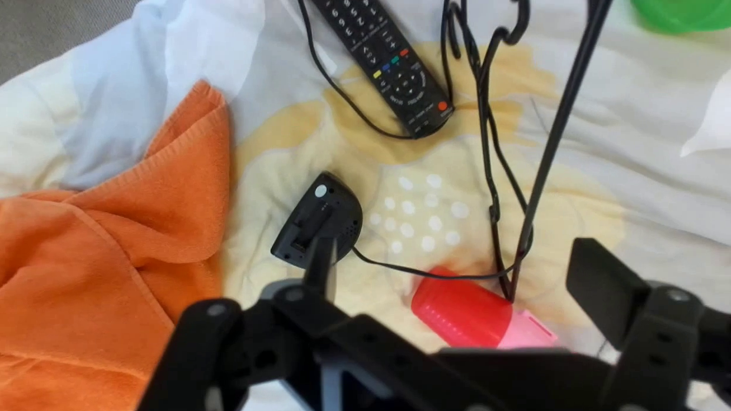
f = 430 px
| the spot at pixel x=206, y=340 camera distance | 3.8 inches |
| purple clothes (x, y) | can't see any purple clothes |
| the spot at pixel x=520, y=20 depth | 16.2 inches |
